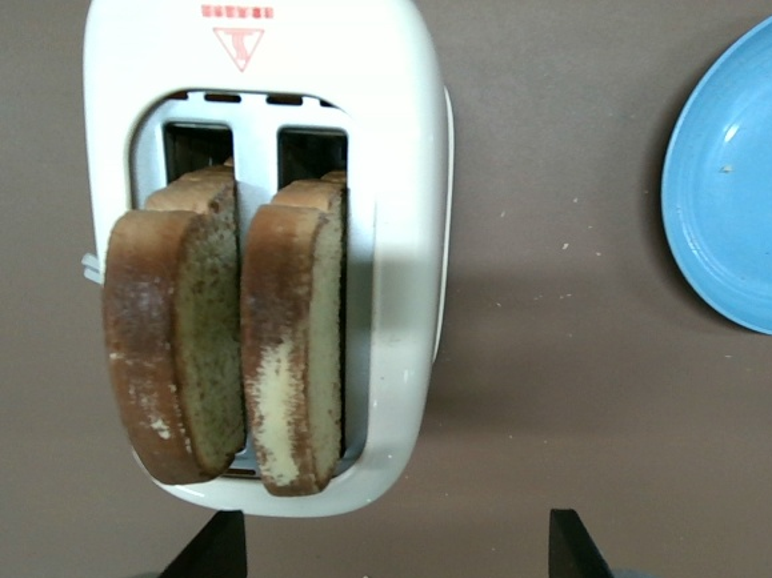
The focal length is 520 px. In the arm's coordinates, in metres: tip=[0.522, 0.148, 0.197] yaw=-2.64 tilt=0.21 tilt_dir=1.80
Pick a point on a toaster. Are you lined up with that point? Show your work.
Toaster: pixel (295, 89)
Where the gripper would land: (412, 441)
Offset right in the picture ≈ -0.035 m
Offset up in the picture ≈ 0.134 m
Picture right, in the arm's axes = (cos(yaw), sin(yaw)) = (cos(-2.64), sin(-2.64)) = (-0.877, -0.481)
Picture up, in the arm's axes = (-sin(yaw), cos(yaw)) = (0.481, -0.877)
Move = offset right · picture right + offset up · picture up = -0.035 · (-0.877, -0.481) + 0.134 · (0.481, -0.877) = (0.095, -0.101) m
Target = tip + move = (0.522, 0.148) + (0.095, -0.101) = (0.617, 0.047) m
Distance to move = √(0.095² + (-0.101)²) = 0.139 m
Lined up (within 0.02 m)? 0.139 ≥ 0.02, so no
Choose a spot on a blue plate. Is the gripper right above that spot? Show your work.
Blue plate: pixel (756, 199)
Where the gripper would land: (412, 441)
Offset right in the picture ≈ 0.208 m
Offset up in the picture ≈ 0.086 m
Picture right, in the arm's axes = (cos(yaw), sin(yaw)) = (cos(-2.64), sin(-2.64)) = (-0.877, -0.481)
Picture up, in the arm's axes = (-sin(yaw), cos(yaw)) = (0.481, -0.877)
Move = offset right · picture right + offset up · picture up = 0.208 · (-0.877, -0.481) + 0.086 · (0.481, -0.877) = (-0.141, -0.175) m
Target = tip + move = (0.522, 0.148) + (-0.141, -0.175) = (0.381, -0.027) m
Distance to move = √((-0.141)² + (-0.175)²) = 0.225 m
Lined up (within 0.02 m)? 0.225 ≥ 0.02, so no
